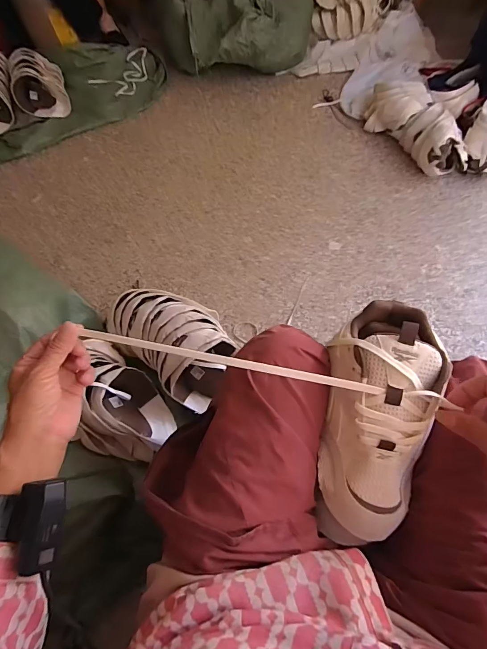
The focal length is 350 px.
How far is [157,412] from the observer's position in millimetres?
796

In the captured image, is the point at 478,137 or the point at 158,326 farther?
the point at 478,137

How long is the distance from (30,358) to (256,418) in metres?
0.24

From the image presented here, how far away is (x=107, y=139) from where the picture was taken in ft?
4.17

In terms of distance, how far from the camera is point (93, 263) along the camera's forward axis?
1025 millimetres

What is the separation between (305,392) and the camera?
379mm

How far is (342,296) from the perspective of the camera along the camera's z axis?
93.1cm

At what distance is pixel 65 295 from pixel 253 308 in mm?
468

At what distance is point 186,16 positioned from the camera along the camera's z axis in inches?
50.36

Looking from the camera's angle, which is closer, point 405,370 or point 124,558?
point 405,370

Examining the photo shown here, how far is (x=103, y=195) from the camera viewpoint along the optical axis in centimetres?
115.0

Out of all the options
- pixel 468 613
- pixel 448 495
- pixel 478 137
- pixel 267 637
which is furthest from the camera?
pixel 478 137

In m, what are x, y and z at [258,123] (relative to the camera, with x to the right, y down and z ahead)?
(0.054, -0.723, 1.272)

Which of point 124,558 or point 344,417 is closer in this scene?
point 344,417

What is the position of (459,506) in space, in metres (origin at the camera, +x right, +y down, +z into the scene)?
(0.207, 0.174, 0.338)

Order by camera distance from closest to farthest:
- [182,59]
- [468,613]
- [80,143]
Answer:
[468,613] → [80,143] → [182,59]

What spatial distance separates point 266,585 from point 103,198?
3.790 ft

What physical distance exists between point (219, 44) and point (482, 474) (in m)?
1.58

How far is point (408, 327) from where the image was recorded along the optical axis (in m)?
0.35

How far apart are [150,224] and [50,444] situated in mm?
861

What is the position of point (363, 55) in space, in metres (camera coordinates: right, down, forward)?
(0.466, -1.045, 1.372)

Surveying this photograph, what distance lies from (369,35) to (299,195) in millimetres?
851

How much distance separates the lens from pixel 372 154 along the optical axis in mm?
1161
